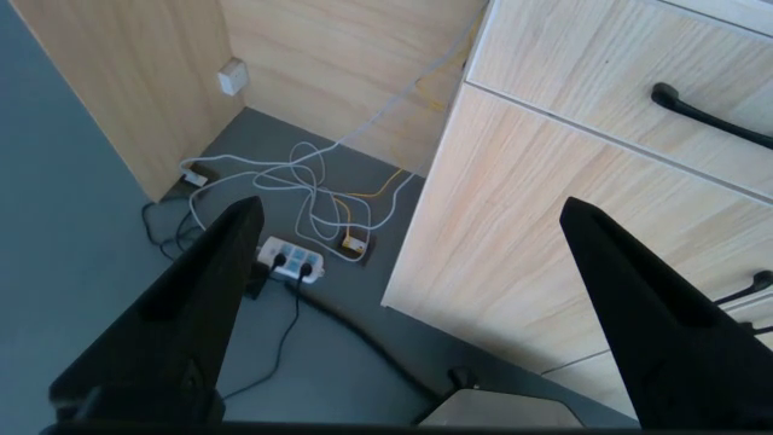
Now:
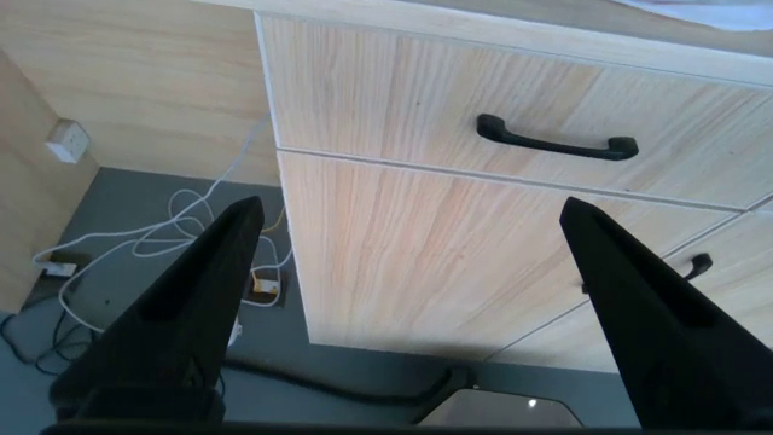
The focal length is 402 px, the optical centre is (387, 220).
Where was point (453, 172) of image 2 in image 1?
[607, 137]
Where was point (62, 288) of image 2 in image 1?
[192, 193]
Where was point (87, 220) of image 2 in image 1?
[225, 145]
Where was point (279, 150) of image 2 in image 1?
[466, 84]
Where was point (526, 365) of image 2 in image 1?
[579, 395]
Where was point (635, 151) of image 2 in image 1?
out of view
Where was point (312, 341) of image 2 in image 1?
[384, 302]
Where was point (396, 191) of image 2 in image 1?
[546, 147]
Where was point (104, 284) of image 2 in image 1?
[225, 200]
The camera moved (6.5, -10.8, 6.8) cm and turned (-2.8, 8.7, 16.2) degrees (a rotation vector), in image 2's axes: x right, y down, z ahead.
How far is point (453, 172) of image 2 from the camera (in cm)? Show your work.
In image 1: (607, 137)
Lens distortion: small
With the camera's turn undone = (607, 137) rotated by (2.8, -8.7, -16.2) degrees = (504, 75)
Disparity in y = 75 - 172 = -97 px
Pixels from centre = 75 - 220 = -145 px
Depth = (focal length · move down - pixels from centre · move ahead) / disparity = (402 · (-10.8) - (-145) · 6.8) / (-97) = (-4341.6 - (-986)) / (-97) = -3355.6 / (-97) = 34.6 cm
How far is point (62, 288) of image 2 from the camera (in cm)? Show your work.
In image 1: (192, 193)
Lens distortion: small
With the camera's turn undone = (192, 193) rotated by (2.8, -8.7, -16.2) degrees = (108, 240)
Disparity in y = 240 - 288 = -48 px
Pixels from centre = 240 - 220 = 20 px
Depth = (focal length · move down - pixels from centre · move ahead) / disparity = (402 · (-10.8) - 20 · 6.8) / (-48) = (-4341.6 - 136) / (-48) = -4477.6 / (-48) = 93.3 cm
